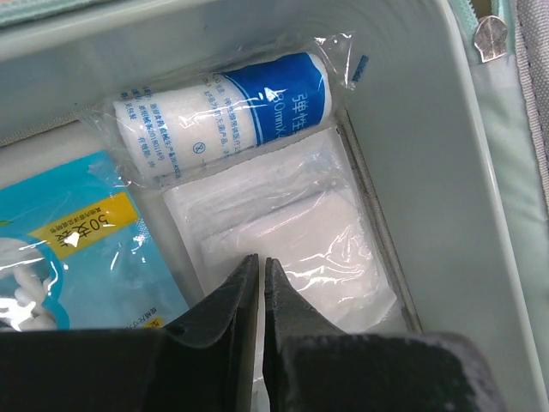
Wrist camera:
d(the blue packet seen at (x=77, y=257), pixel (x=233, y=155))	70 mm
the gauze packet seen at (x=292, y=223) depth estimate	161 mm
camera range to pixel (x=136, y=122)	112 mm
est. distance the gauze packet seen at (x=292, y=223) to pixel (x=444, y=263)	77 mm
